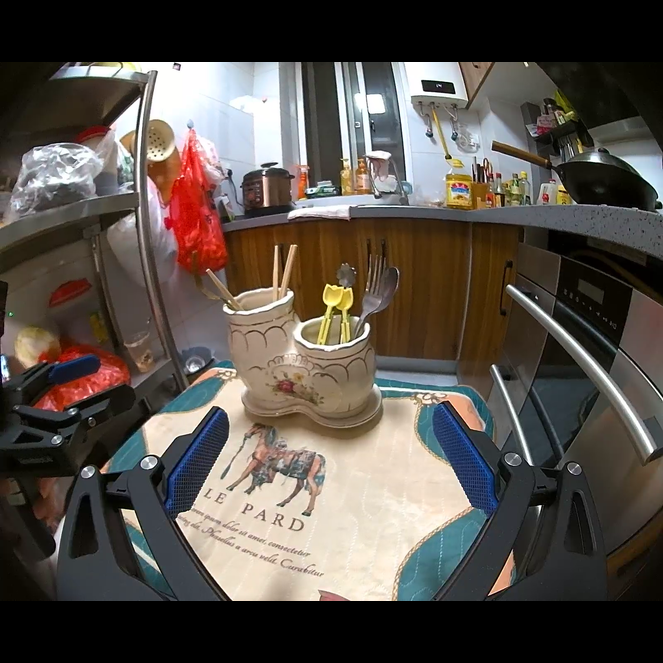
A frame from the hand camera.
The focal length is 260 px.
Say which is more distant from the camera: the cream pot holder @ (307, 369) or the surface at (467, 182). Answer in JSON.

{"value": "surface at (467, 182)"}

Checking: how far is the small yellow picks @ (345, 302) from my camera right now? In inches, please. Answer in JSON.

{"value_in": 11.6}

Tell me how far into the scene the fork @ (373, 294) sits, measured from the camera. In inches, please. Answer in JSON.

{"value_in": 10.8}

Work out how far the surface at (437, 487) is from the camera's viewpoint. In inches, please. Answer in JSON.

{"value_in": 8.0}

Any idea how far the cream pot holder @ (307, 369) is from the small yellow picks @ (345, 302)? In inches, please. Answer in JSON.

{"value_in": 3.5}

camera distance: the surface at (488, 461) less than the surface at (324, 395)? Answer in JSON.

{"value": true}

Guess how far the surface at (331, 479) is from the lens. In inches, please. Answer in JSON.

{"value_in": 9.0}

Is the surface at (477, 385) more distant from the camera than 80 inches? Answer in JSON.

{"value": false}

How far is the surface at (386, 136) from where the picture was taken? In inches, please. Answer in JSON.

{"value_in": 52.9}

